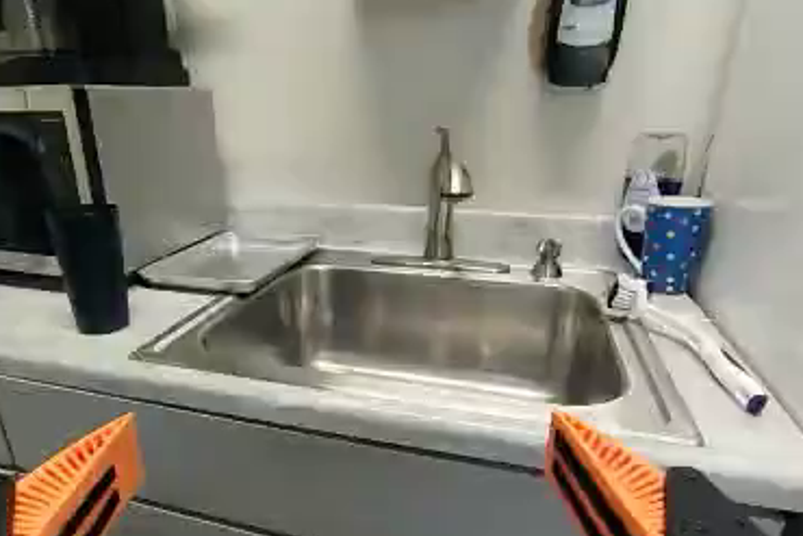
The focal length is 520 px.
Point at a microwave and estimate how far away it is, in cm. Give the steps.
Location: (37, 148)
Edges: (36, 85), (40, 278)
Span in the image = sqrt((40 - 36)^2 + (278 - 85)^2) = 193 px
True span ≈ 30.5 cm
Depth = focal length * true span / span in the image = 520 * 30.5 / 193 = 82.2 cm
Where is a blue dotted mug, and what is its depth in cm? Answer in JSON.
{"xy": [678, 220], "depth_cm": 76.9}
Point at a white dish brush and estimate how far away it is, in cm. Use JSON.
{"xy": [630, 302], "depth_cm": 71.4}
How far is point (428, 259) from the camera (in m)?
0.99
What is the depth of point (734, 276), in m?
0.67
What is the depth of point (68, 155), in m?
0.77
